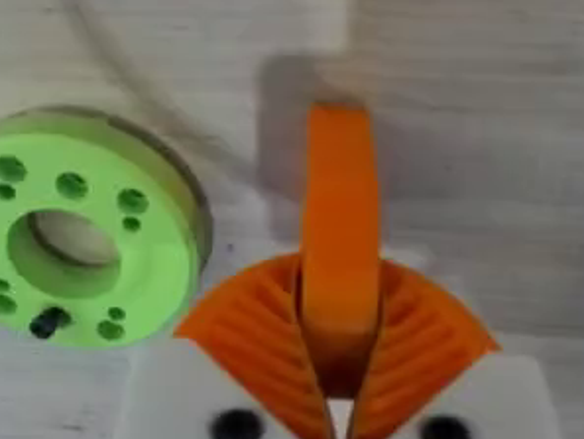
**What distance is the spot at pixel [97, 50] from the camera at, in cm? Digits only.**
22.6

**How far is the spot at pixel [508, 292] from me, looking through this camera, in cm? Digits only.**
26.6

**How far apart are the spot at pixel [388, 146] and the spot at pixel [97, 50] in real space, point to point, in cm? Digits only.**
9.6

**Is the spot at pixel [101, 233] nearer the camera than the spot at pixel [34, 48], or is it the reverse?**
spot at pixel [34, 48]

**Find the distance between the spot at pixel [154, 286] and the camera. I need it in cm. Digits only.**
24.9

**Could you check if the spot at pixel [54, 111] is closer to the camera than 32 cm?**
Yes.

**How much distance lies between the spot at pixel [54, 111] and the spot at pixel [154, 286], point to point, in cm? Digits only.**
6.6

